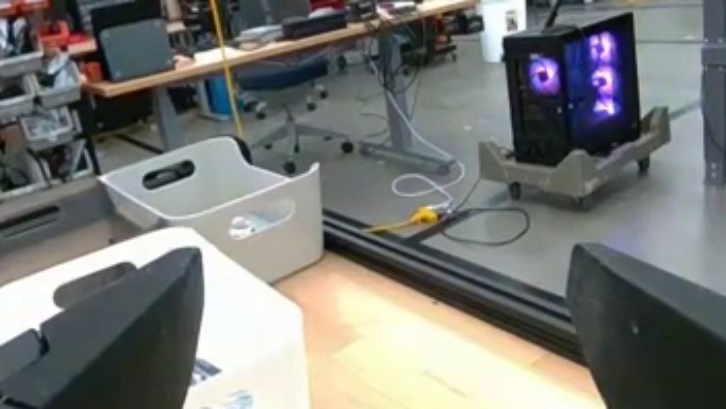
From the camera, how far is the spot at (677, 32)?
[A] 7.58 m [B] 4.33 m
Answer: B
From the camera, how far is the spot at (669, 213)?
[A] 1.38 m [B] 2.32 m
Answer: B
Could you tell me how far apart the spot at (170, 395) and the spot at (677, 32) really are?
[A] 3.36 m [B] 7.00 m [C] 4.84 m
Answer: C
How much further from the camera does the spot at (436, 350) appear to be than the spot at (170, 395)?
[A] 0.35 m [B] 0.18 m
Answer: A
please estimate depth for the spot at (562, 219)
[A] 3.79 m [B] 2.41 m
Answer: B
I'd like to know the distance between the spot at (506, 56) and the spot at (669, 213).
[A] 0.83 m [B] 3.38 m [C] 1.67 m
Answer: A
Guess how far the spot at (592, 110) is from the lens.
[A] 2.60 m [B] 4.48 m
Answer: A
